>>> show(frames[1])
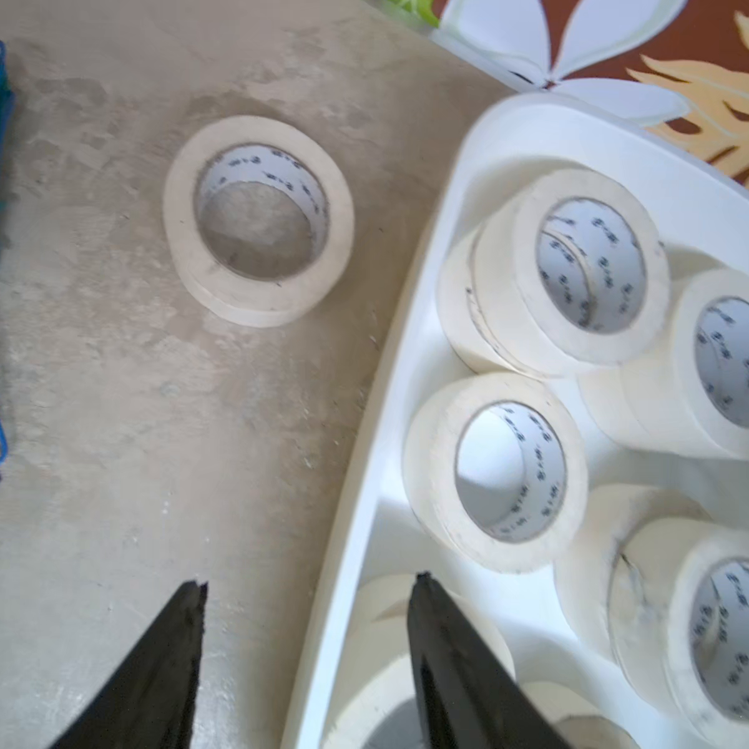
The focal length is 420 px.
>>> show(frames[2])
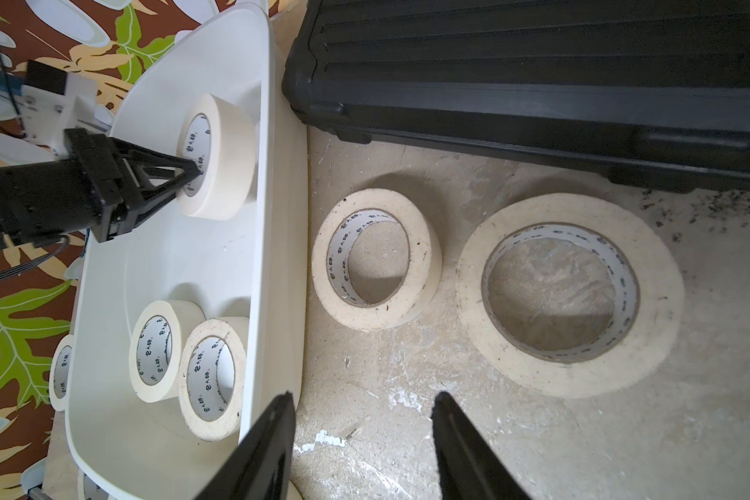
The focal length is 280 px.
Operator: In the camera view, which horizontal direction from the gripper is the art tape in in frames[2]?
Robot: left
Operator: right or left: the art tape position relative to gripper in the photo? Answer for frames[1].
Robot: right
